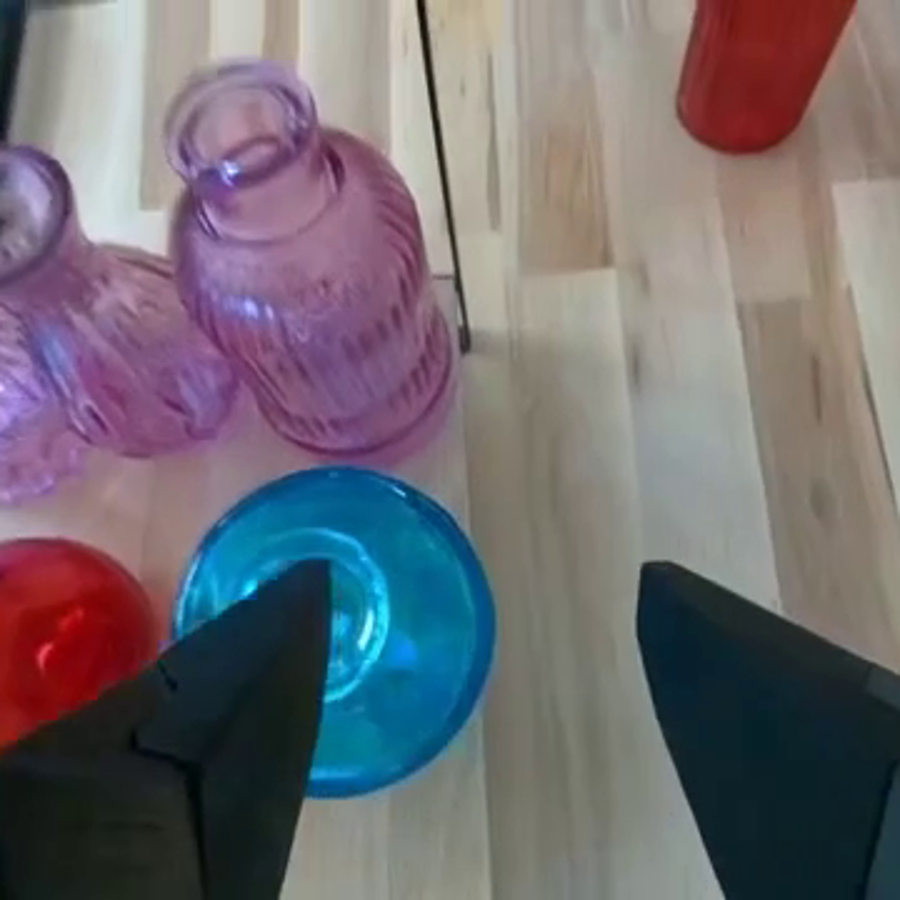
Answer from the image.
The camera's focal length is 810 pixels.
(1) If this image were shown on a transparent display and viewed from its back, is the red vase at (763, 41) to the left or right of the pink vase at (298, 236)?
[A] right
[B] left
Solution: [B] left
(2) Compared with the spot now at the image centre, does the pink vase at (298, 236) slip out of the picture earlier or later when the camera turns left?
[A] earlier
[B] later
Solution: [B] later
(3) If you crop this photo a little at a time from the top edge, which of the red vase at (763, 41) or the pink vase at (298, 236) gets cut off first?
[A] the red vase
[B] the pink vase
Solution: [A] the red vase
